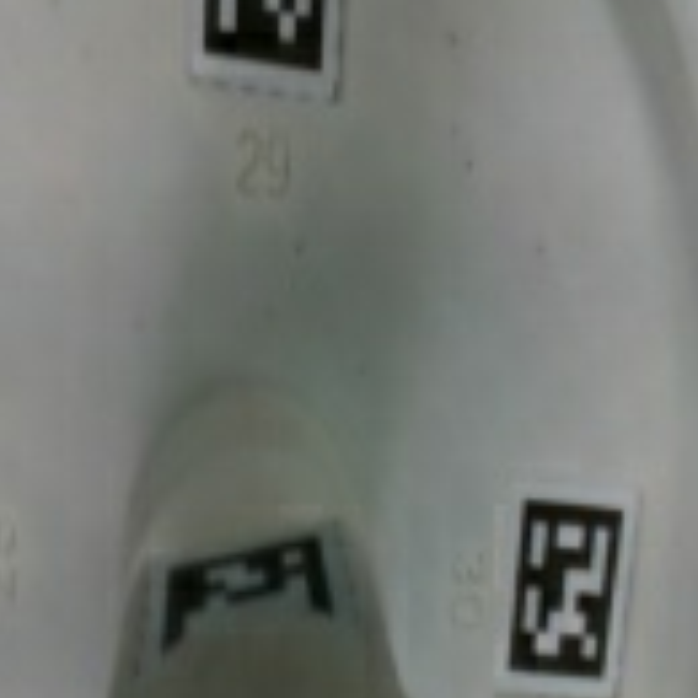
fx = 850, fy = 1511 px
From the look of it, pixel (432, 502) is 155mm from the camera.
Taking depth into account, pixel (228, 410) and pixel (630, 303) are 74mm apart.
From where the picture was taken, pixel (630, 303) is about 156mm away.
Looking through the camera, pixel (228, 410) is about 143mm away.
